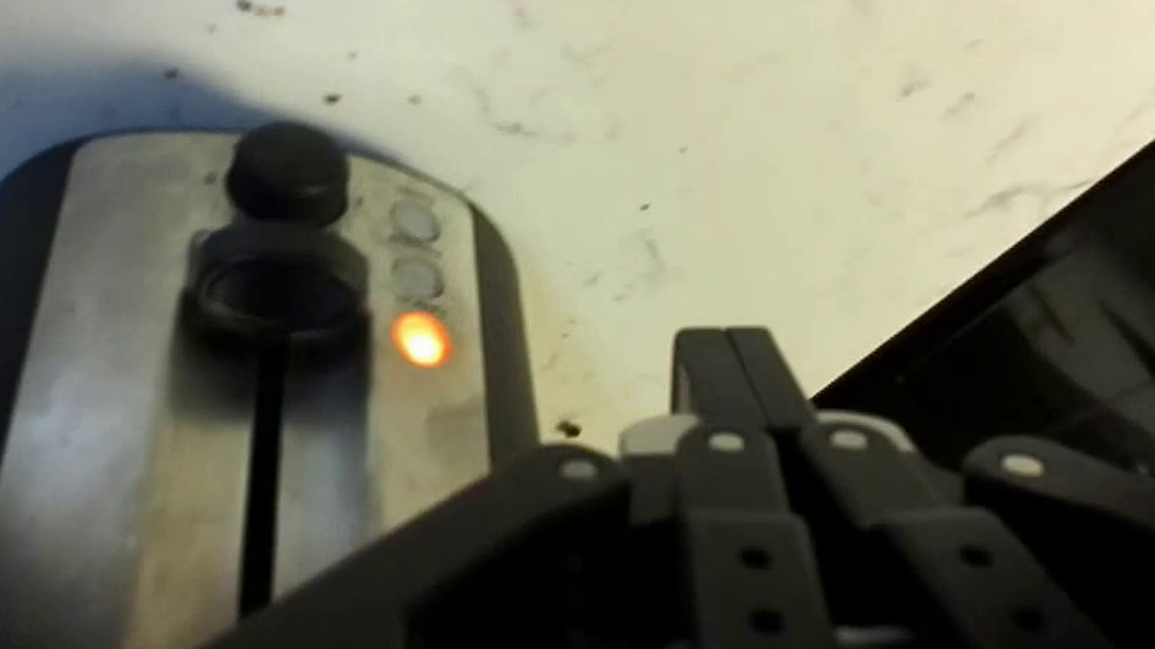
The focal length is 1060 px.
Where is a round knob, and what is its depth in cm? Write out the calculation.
Position in the image: (289, 173)
Opposite edges: (231, 165), (348, 179)
Apparent size = sqrt((348 - 231)^2 + (179 - 165)^2) = 118 px
Real size ≈ 2.8 cm
Distance = focal length * real size / apparent size = 1060 * 2.8 / 118 = 25.2 cm
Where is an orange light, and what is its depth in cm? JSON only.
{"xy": [423, 339], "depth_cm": 25.5}
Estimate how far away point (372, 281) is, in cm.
25.6
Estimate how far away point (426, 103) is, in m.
0.293
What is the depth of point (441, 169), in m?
0.309
